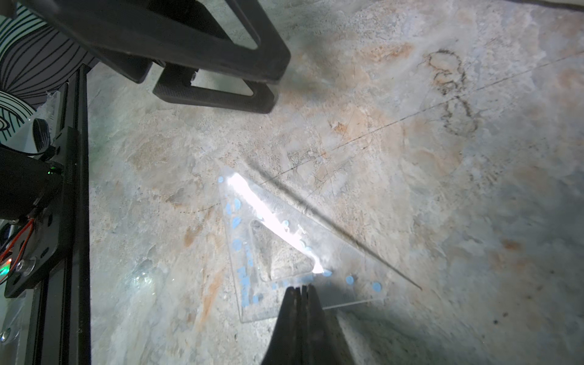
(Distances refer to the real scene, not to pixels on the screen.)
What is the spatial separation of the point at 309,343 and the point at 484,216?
8.2cm

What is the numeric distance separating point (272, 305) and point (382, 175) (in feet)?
0.271

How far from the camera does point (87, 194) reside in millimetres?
221

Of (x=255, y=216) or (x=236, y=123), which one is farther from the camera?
(x=236, y=123)

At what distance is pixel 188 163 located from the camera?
0.173m

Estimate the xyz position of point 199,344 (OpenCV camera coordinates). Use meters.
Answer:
(-0.053, 0.083, 0.111)

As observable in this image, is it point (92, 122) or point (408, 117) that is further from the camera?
point (92, 122)

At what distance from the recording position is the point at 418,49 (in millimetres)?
126

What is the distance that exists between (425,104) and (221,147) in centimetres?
14.1

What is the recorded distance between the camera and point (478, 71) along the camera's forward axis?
0.337ft

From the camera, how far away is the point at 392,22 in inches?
5.60

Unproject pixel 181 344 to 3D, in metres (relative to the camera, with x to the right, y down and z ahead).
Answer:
(-0.065, 0.086, 0.115)

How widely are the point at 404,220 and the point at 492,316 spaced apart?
1.61 inches

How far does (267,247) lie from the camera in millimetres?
117

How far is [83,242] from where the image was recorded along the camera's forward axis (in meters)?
0.190

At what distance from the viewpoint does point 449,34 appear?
0.397 feet

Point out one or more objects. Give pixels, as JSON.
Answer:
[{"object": "glare-washed clear triangle", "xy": [240, 252]}]

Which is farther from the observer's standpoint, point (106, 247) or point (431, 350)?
point (106, 247)
